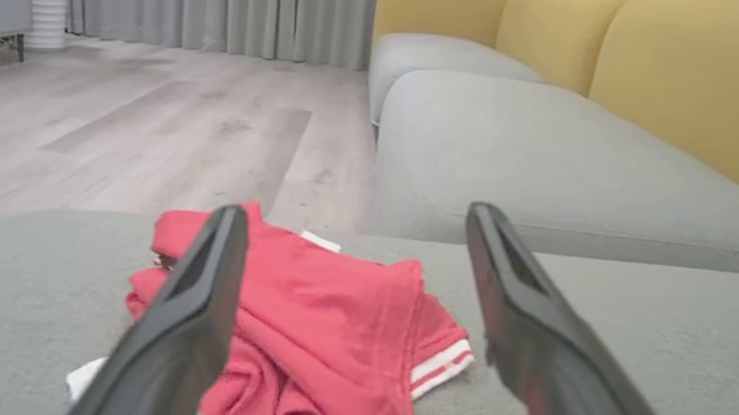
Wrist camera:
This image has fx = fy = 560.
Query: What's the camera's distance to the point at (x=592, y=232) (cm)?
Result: about 66.4cm
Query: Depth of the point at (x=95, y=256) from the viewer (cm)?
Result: about 38.1cm
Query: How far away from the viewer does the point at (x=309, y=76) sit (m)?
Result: about 3.224m
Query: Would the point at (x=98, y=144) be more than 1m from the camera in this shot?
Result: yes
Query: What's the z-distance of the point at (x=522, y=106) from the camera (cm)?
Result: about 119.0cm
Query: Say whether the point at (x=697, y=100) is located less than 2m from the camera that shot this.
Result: yes
